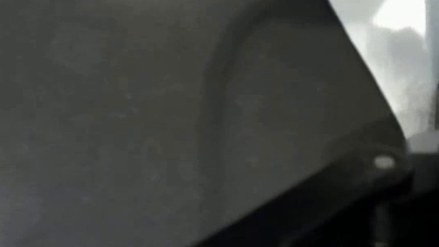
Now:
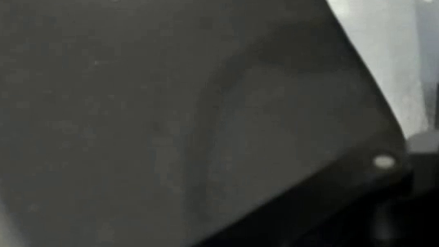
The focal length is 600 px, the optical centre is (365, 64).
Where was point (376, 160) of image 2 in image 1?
on the gripper
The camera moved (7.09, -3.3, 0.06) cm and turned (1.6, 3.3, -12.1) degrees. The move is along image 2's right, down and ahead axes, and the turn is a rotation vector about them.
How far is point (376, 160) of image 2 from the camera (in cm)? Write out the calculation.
In image 1: it moves with the camera, so can't triangulate
Depth ≈ 11.9 cm
